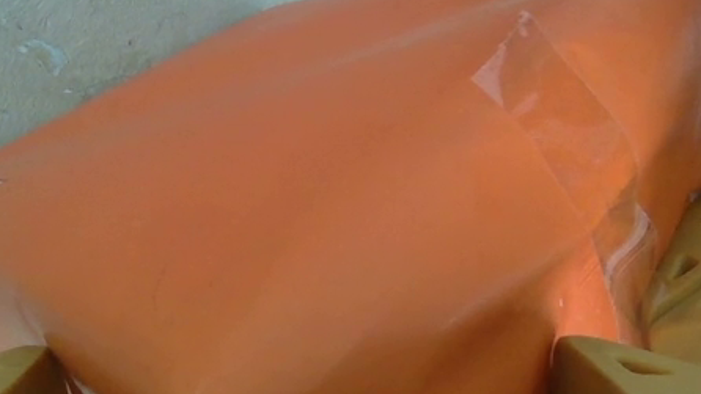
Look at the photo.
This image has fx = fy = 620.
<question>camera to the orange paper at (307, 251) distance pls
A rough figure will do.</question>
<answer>approximately 3 in</answer>
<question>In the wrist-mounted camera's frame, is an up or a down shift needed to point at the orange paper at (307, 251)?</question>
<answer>up</answer>
